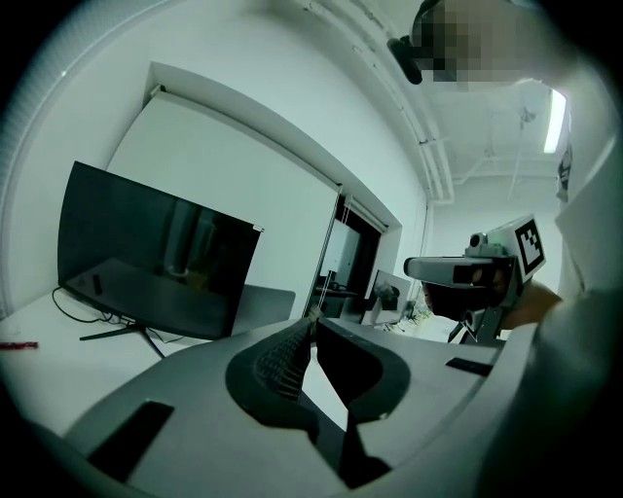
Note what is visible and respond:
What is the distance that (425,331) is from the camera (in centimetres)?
124.1

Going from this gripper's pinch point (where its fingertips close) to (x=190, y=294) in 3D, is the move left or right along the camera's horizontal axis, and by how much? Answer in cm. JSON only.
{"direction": "left", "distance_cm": 32.6}

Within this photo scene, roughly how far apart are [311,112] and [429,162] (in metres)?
1.849

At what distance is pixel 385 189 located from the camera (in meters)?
1.204

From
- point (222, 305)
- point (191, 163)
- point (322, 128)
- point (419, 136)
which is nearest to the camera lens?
point (222, 305)

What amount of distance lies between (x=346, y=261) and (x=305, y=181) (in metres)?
0.859

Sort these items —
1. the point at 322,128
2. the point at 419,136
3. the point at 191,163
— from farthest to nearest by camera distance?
the point at 419,136 → the point at 322,128 → the point at 191,163

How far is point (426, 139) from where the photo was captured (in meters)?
1.210

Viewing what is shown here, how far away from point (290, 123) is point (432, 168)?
2.114m

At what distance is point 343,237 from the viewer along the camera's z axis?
1346 mm

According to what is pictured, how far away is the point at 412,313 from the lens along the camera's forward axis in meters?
1.681

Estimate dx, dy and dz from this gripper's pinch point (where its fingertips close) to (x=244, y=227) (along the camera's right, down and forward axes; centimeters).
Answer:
(-18.1, -10.9, 25.6)

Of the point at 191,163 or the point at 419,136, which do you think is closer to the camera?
the point at 191,163

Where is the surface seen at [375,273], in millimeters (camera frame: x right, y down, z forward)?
(729, 290, 1577)

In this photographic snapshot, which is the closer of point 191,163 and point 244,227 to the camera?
point 244,227

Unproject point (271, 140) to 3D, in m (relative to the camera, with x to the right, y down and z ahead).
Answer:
(-0.227, -0.617, 0.715)

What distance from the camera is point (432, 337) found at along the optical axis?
3.573 feet

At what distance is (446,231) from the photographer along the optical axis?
6.881ft

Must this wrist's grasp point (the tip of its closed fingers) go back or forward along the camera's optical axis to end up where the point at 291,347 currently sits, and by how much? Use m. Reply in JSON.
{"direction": "back", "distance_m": 0.031}

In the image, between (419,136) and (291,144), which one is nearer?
(291,144)

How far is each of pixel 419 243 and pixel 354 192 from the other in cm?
165.7

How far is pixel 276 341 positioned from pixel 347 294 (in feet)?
4.879

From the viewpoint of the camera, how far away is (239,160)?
0.639 meters

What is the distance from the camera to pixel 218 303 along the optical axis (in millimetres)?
358

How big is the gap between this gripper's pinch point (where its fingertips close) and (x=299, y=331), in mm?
27

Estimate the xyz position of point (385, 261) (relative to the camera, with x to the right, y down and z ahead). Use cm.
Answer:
(83.3, 14.3, 152.7)

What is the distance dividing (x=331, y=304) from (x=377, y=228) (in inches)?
37.15
